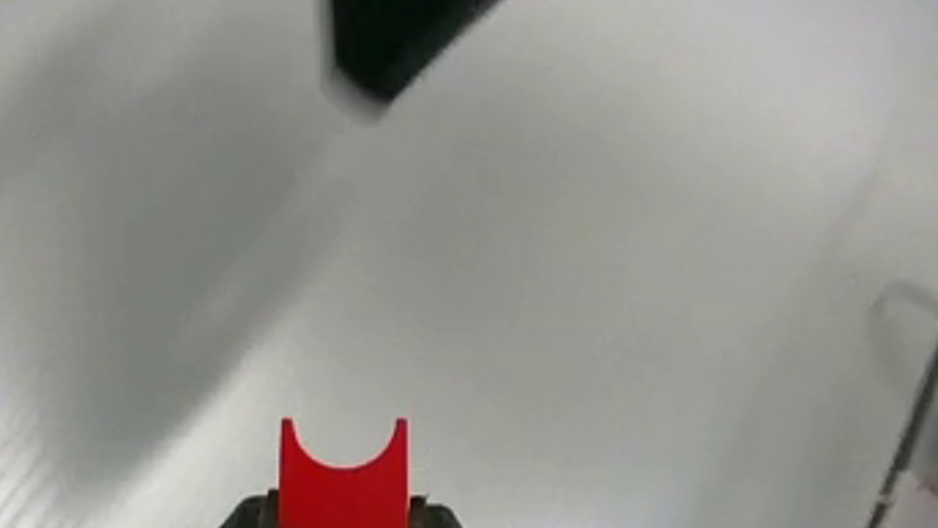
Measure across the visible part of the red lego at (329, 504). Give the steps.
Actual size ≈ 1.6 cm
Endpoints: (277, 504), (408, 504)
Apparent size = 408 − 277 = 131 px
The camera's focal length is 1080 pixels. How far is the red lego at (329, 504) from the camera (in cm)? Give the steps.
Depth = focal length × actual size ÷ apparent size = 1080 × 1.6 ÷ 131 = 13.2 cm
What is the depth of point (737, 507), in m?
0.434
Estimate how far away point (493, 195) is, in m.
0.427
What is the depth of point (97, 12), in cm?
38.0
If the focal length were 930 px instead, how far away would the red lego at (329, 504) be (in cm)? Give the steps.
Depth = focal length × actual size ÷ apparent size = 930 × 1.6 ÷ 131 = 11.4 cm
